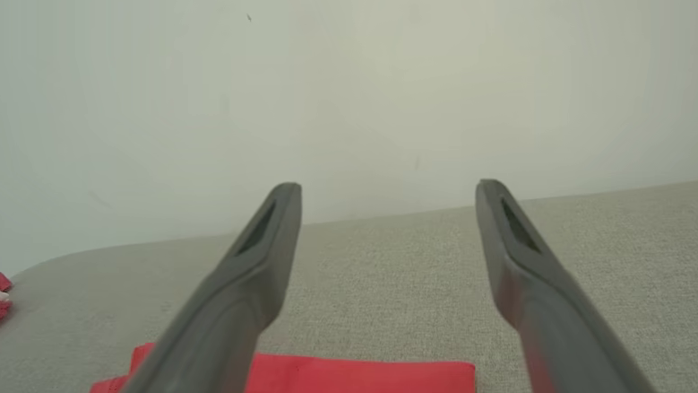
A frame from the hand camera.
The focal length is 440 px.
point [678, 135] camera distance: 49.2cm
farthest of point [67, 346] and point [112, 114]: Point [112, 114]
point [341, 6] camera distance: 56.0cm
